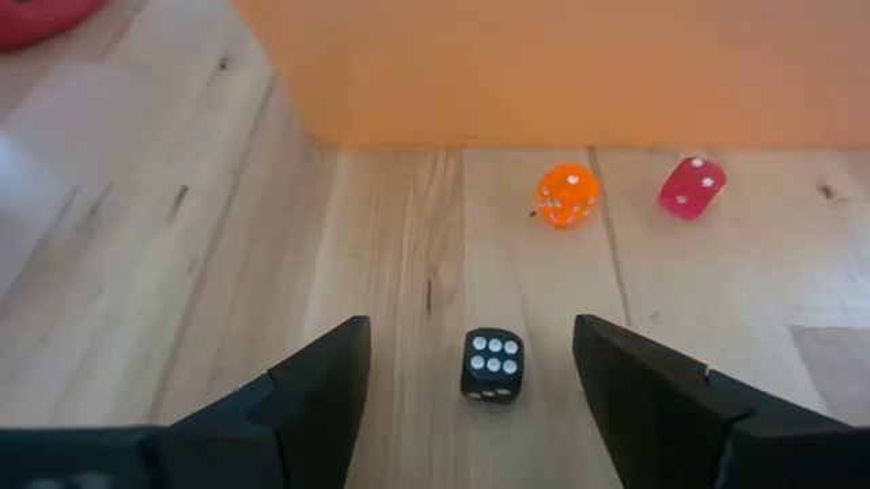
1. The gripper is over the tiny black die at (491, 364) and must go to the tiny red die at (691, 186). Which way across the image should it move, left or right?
right
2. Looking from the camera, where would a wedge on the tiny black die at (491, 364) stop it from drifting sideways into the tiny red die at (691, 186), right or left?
right
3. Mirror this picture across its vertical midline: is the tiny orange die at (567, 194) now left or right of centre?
left
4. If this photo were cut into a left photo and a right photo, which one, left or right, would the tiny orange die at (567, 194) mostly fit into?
right
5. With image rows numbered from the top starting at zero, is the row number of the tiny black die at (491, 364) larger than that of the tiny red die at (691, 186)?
yes
